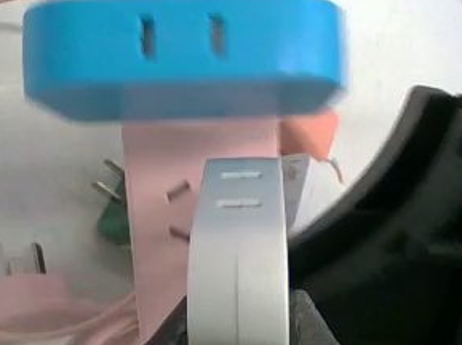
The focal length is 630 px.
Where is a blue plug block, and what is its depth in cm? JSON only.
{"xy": [111, 56], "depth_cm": 12.1}
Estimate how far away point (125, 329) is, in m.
0.290
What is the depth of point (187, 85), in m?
0.124
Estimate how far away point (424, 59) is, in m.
0.580
